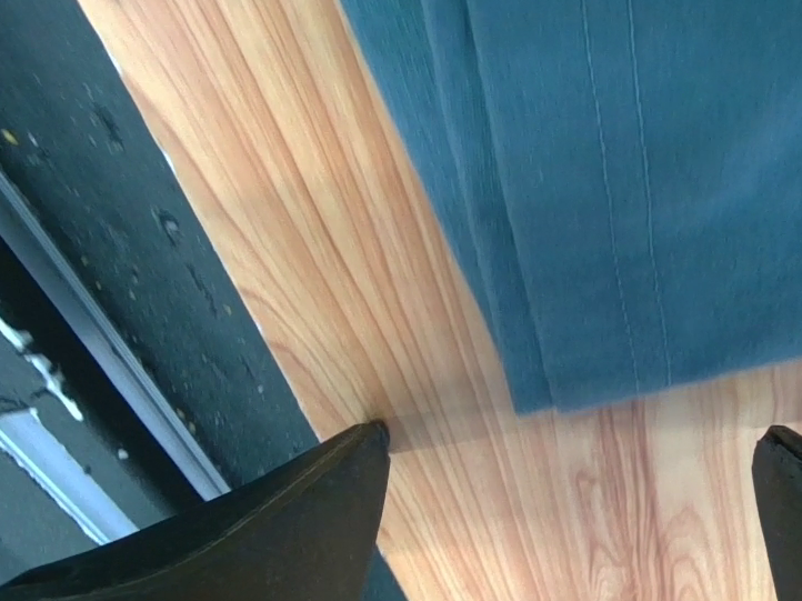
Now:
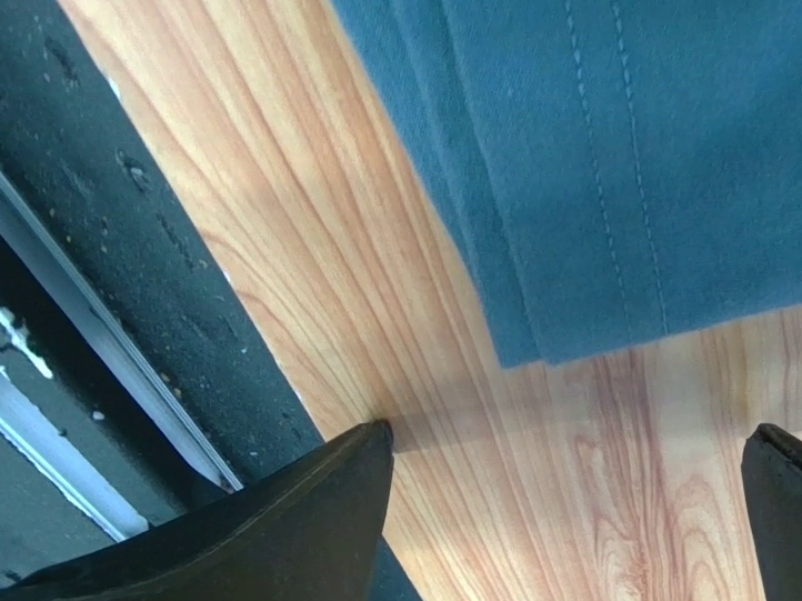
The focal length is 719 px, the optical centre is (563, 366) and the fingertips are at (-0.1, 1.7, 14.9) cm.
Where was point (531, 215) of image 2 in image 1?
[552, 281]
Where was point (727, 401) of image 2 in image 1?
[719, 442]
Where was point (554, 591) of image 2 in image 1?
out of view
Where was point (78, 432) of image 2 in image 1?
[101, 469]
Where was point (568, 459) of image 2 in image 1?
[569, 492]
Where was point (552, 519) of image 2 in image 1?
[550, 545]
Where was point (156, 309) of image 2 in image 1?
[177, 350]
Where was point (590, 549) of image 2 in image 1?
[584, 575]
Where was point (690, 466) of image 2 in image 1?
[682, 499]
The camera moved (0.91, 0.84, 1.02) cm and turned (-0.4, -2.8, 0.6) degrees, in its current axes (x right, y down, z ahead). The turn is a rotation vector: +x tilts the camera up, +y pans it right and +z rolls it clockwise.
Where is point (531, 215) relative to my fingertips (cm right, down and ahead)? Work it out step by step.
In image 1: (552, 281)
Lens distortion: small
Corrected for the turn = (552, 281) rotated by (0.4, 2.8, -0.6) degrees = (586, 276)
Disparity in y = 276 - 215 = 61 px
Pixels from centre = 276 - 366 = -90 px
Depth = (focal length * move down - pixels from centre * move ahead) / disparity = (719 * 0.84 - (-90) * 1.02) / 61 = (603.96 - (-91.8)) / 61 = 695.76 / 61 = 11.4 cm
Right of the camera = (x - centre x) * depth / focal length = (531 - 563) * 11.4 / 719 = -0.5 cm
Down from the camera = (y - centre y) * depth / focal length = (215 - 366) * 11.4 / 719 = -2.4 cm
From the fingertips = (right, down, depth) - fingertips = (-0.5, -2.4, 11.4) - (-0.1, 1.7, 14.9) = (-0.4, -4.1, -3.5) cm
Would closing now pinch that exact spot? no
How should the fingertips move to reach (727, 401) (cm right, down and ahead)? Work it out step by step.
In image 1: (719, 442)
Lens distortion: small
Corrected for the turn = (719, 442) rotated by (0.4, 2.8, -0.6) degrees = (757, 436)
Disparity in y = 436 - 401 = 35 px
Pixels from centre = 436 - 366 = 70 px
Depth = (focal length * move down - pixels from centre * move ahead) / disparity = (719 * 0.84 - 70 * 1.02) / 35 = (603.96 - 71.4) / 35 = 532.56 / 35 = 15.2 cm
Right of the camera = (x - centre x) * depth / focal length = (727 - 563) * 15.2 / 719 = 3.5 cm
Down from the camera = (y - centre y) * depth / focal length = (401 - 366) * 15.2 / 719 = 0.7 cm
From the fingertips = (right, down, depth) - fingertips = (3.5, 0.7, 15.2) - (-0.1, 1.7, 14.9) = (3.6, -1.0, 0.3) cm
Would closing now pinch that exact spot? maybe
